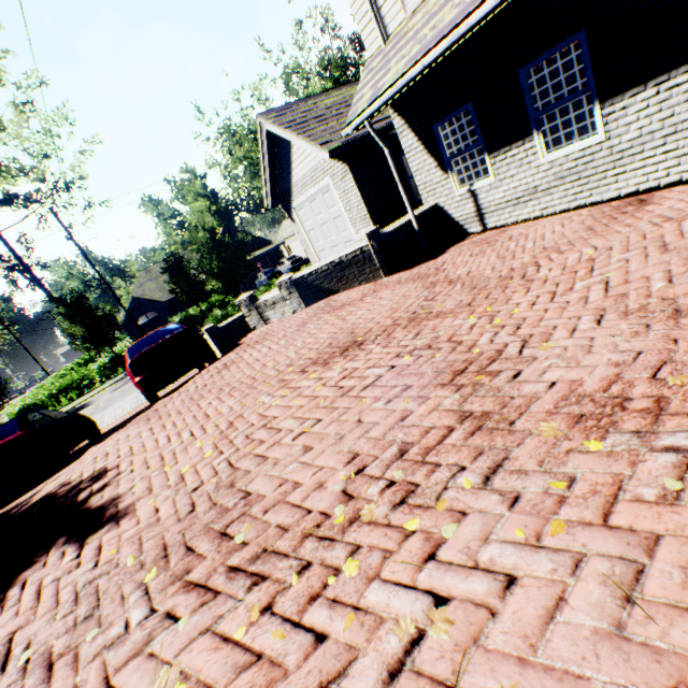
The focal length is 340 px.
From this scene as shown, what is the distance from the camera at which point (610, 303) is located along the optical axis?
3.30m

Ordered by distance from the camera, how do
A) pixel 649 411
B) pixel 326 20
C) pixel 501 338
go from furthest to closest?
pixel 326 20 → pixel 501 338 → pixel 649 411

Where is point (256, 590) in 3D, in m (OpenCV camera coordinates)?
(-0.53, 1.50, 2.09)

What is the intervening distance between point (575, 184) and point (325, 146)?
21.8ft

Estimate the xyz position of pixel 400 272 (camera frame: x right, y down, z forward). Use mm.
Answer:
(1316, -1667, 8023)

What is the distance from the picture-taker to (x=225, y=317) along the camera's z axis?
55.1 ft

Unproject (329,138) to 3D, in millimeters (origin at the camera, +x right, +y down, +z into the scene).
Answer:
(-434, -6162, 10297)

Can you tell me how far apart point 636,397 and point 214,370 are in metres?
6.99

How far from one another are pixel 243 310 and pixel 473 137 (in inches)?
264

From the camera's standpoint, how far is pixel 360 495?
2.43 m

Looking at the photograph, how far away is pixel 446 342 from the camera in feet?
12.9

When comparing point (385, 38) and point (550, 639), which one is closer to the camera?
point (550, 639)

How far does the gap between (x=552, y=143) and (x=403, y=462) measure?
706cm

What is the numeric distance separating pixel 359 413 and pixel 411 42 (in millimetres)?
6978

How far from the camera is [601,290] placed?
358 cm

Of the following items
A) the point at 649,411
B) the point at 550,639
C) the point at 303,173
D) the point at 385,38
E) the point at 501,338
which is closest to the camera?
the point at 550,639

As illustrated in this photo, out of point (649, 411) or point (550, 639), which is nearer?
point (550, 639)

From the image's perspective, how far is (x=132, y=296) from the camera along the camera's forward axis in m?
35.6

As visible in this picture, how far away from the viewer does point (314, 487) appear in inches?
106

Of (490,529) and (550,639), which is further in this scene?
(490,529)

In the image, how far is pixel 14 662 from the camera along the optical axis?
8.05 ft

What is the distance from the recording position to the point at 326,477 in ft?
8.96

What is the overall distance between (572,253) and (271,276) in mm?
30669
